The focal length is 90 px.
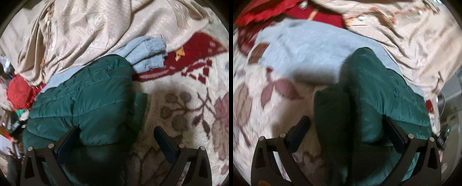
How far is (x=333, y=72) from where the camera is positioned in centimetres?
16.3

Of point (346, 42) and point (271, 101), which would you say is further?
point (346, 42)

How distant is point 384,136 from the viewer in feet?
0.293

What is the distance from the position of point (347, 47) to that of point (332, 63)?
6.9 cm

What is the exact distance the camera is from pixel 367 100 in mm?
91

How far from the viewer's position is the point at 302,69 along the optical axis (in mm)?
132

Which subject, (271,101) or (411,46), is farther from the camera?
(411,46)

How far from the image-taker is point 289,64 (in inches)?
4.65

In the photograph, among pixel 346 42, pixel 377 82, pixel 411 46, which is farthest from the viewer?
pixel 411 46

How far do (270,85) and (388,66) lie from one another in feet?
1.118

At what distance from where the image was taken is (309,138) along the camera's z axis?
98 mm

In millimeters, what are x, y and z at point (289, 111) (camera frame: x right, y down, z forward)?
(-82, 25, 106)

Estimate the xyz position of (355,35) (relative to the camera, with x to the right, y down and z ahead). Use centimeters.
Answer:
(2.8, -17.5, 21.8)

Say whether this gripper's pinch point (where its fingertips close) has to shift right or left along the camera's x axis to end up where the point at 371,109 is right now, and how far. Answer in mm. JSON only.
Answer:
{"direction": "right", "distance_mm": 27}

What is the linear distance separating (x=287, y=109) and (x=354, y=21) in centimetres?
27.6

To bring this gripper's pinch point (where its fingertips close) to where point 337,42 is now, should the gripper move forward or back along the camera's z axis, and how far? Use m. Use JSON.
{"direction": "forward", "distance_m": 0.048}

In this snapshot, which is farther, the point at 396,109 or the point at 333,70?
the point at 333,70

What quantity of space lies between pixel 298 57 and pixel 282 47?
38 millimetres

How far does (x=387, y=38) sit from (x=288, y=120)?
354 mm

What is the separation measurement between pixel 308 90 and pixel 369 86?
3.66 inches

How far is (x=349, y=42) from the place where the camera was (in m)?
0.198

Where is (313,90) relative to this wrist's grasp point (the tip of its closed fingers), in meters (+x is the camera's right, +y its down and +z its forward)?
(-0.054, -0.041, 0.006)

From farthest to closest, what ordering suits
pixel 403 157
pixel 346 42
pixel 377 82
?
pixel 346 42
pixel 377 82
pixel 403 157

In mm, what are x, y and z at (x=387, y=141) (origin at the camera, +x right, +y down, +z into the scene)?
(49, 57, 86)

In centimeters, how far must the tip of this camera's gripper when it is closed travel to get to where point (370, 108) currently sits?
5.2

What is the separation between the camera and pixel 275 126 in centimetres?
8.7

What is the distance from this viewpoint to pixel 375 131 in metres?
0.084
